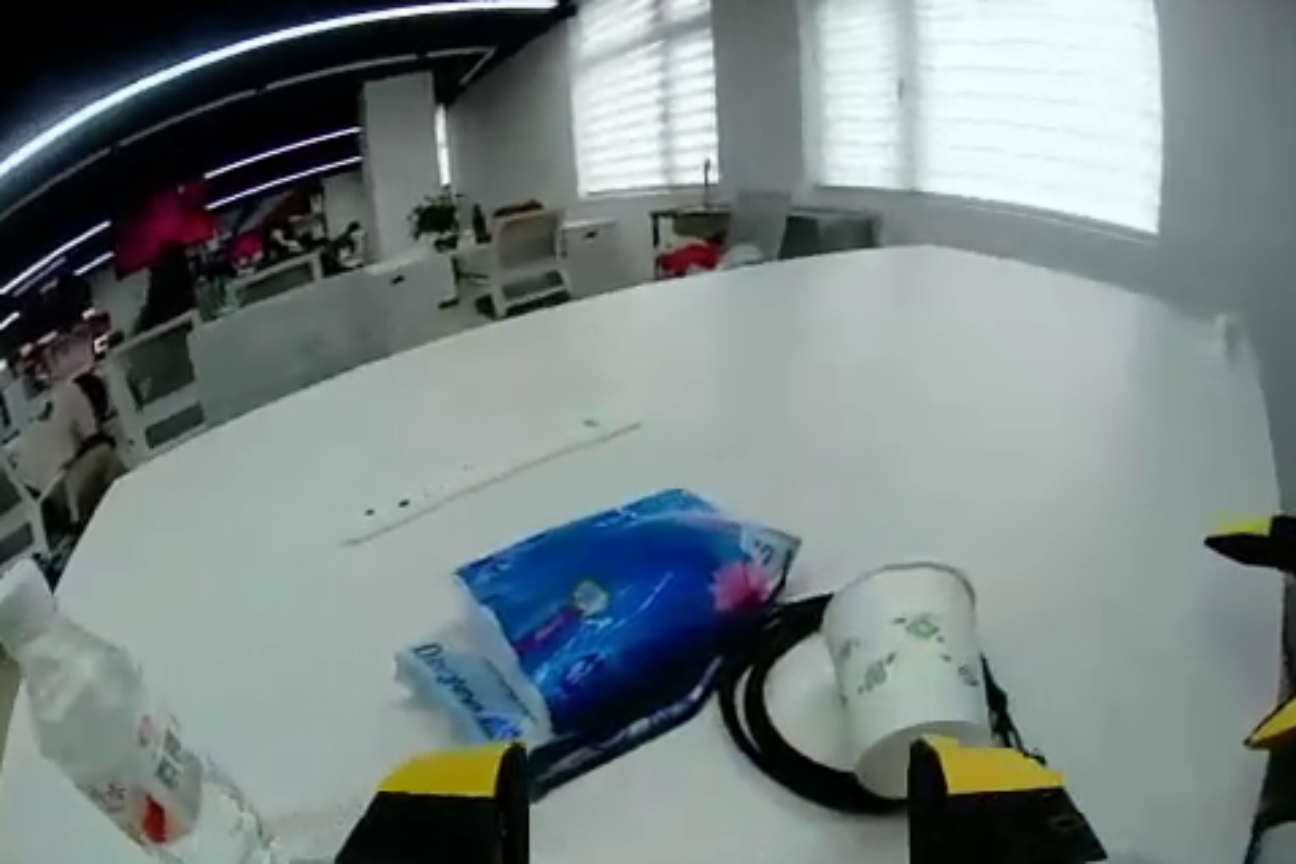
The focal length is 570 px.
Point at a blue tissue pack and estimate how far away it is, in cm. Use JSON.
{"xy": [584, 660], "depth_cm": 23.6}
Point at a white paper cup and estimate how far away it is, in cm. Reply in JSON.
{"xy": [900, 627], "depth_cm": 22.0}
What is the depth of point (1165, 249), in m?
1.446
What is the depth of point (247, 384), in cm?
101.2
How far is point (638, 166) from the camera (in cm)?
334.2
